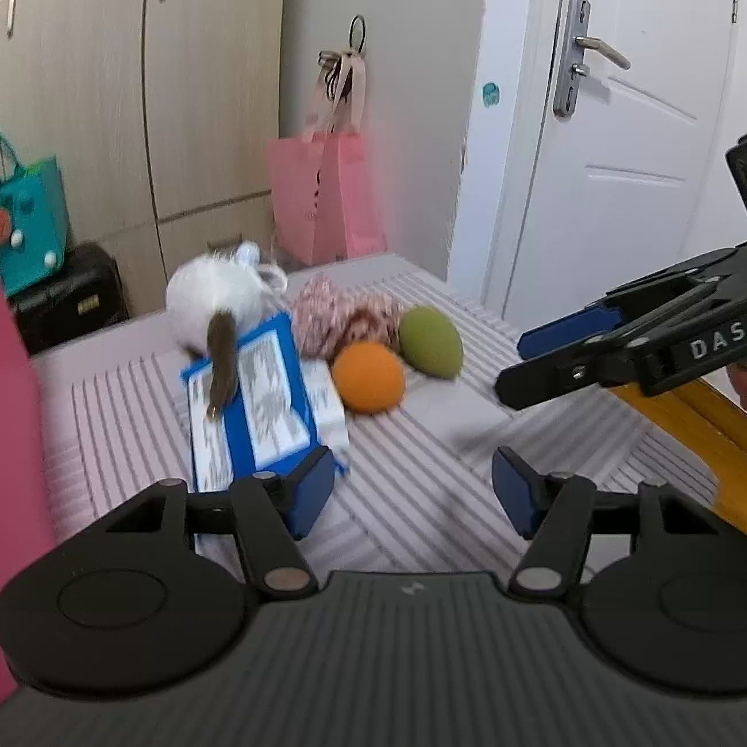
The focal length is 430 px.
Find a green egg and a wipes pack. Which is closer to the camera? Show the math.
Green egg: pixel (431, 339), depth ~ 28.8 cm
Wipes pack: pixel (255, 396), depth ~ 21.7 cm
Comparison: 21.7 < 28.8
Closer to the camera: wipes pack
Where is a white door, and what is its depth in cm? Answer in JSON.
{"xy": [623, 160], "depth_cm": 73.5}
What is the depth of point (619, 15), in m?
0.512
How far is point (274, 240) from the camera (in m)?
1.096
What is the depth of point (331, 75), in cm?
66.0
